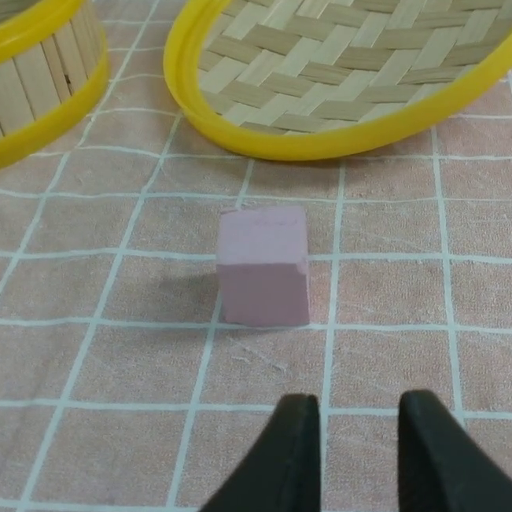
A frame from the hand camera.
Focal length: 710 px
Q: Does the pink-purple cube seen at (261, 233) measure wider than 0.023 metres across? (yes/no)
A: Yes
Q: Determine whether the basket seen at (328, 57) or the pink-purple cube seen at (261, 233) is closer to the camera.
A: The pink-purple cube
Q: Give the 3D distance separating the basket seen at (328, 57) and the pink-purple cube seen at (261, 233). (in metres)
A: Approximately 0.185 metres
